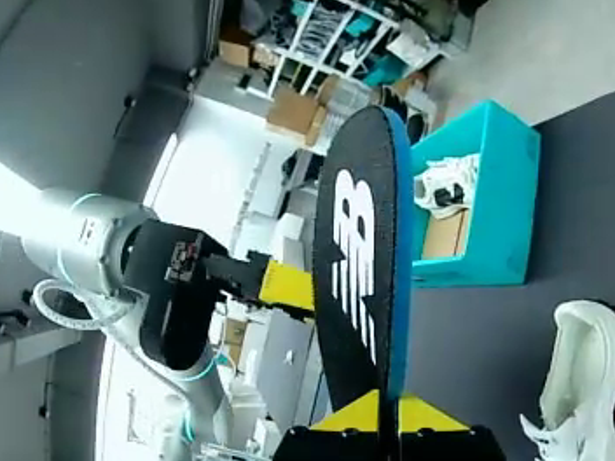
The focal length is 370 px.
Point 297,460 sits 0.069 meters from the camera.
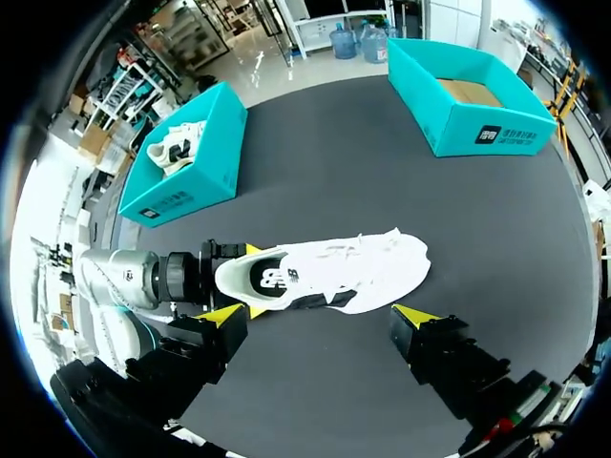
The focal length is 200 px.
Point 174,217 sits 0.437 meters from the camera.
